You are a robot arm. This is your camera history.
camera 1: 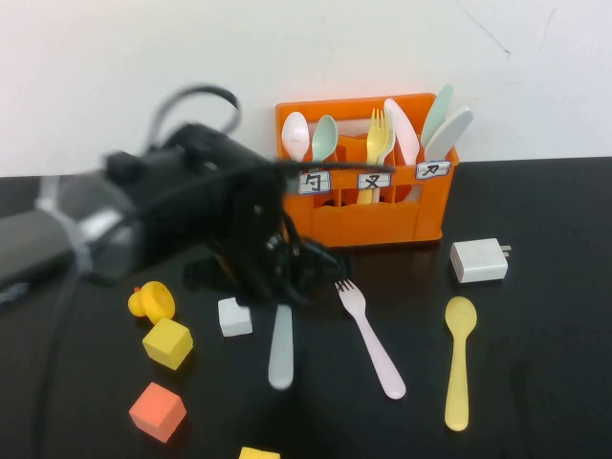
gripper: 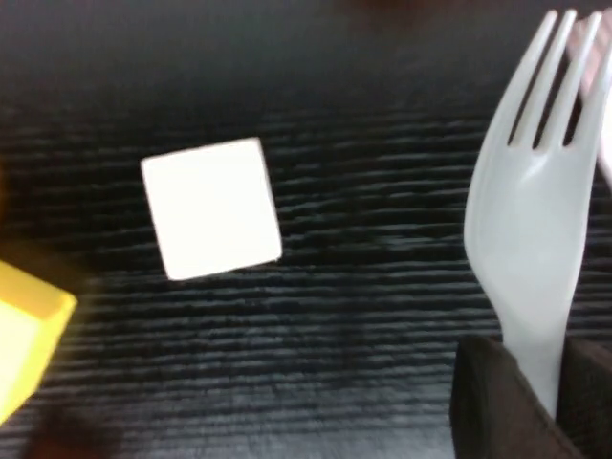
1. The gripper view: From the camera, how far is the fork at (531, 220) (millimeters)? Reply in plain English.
The depth is 121 mm.
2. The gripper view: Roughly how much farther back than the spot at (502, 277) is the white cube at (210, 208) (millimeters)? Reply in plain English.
The white cube at (210, 208) sits 57 mm further back.
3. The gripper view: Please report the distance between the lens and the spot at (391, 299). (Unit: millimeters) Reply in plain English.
The depth is 219 mm.
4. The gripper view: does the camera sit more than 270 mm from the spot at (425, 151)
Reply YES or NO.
NO.
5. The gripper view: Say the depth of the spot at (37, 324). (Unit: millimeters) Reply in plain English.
Maybe 167 mm.
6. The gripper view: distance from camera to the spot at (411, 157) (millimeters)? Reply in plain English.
Around 214 mm.
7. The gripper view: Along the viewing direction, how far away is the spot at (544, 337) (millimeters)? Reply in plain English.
I'd say 121 mm.
